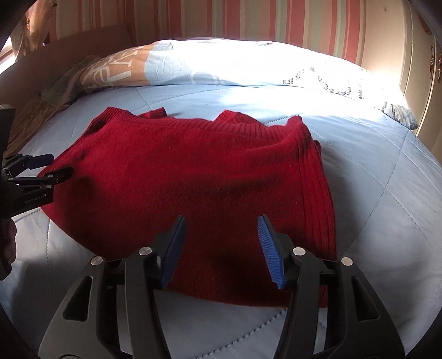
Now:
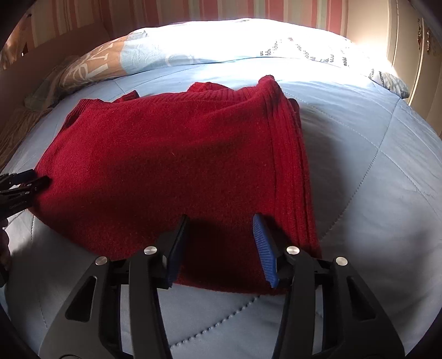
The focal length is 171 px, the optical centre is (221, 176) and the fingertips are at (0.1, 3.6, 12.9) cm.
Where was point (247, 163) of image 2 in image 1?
[281, 202]
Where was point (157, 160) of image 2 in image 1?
[201, 192]
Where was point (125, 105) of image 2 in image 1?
[158, 124]
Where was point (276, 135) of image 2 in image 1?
[305, 179]
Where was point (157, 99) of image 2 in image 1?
[192, 124]
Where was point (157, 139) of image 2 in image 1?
[198, 169]
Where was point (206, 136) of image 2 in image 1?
[245, 173]
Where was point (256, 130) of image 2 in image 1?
[288, 172]
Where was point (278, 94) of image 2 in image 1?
[308, 140]
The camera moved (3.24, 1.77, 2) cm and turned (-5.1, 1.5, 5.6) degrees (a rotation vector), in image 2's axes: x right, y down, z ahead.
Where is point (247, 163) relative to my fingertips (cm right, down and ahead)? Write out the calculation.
Match in image 1: (281, 202)
Lens distortion: too large to triangulate
Depth: about 13.2 cm
Right of the camera = (x - centre x) * depth / focal length = (247 - 221) * 13.2 / 171 = 2.0 cm
Down from the camera = (y - centre y) * depth / focal length = (163 - 176) * 13.2 / 171 = -1.0 cm
From the fingertips = (right, down, depth) - fingertips = (2.0, -1.0, 13.2) - (0.1, 3.6, 12.9) = (1.9, -4.6, 0.3) cm
Would closing now pinch that exact spot? no
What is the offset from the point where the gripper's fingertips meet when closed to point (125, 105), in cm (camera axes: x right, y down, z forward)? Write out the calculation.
Match in image 1: (158, 124)
Lens distortion: too large to triangulate
Depth: about 21.1 cm
Right of the camera: about -14.5 cm
Down from the camera: about -10.8 cm
From the fingertips = (right, down, depth) - fingertips = (-14.5, -10.8, 21.1) - (0.1, 3.6, 12.9) = (-14.6, -14.4, 8.2) cm
Would closing now pinch that exact spot? no
